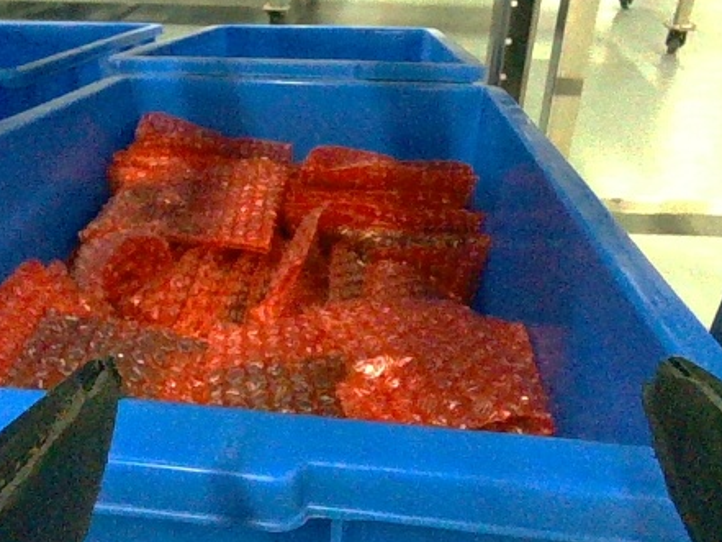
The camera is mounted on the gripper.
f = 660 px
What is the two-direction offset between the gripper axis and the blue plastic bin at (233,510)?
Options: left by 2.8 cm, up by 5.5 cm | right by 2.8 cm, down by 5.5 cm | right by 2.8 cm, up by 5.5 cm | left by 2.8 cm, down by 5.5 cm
left by 2.8 cm, down by 5.5 cm

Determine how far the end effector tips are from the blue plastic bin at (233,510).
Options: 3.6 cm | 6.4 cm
6.4 cm

